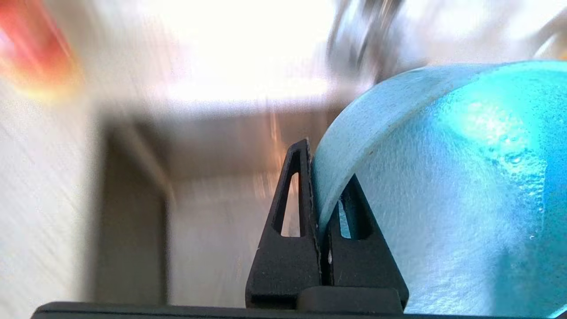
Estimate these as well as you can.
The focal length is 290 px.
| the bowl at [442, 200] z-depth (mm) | 162 |
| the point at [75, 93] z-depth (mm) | 232 |
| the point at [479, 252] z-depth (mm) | 159 |
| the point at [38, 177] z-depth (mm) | 200 |
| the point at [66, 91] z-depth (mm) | 231 |
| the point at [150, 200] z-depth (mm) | 347 |
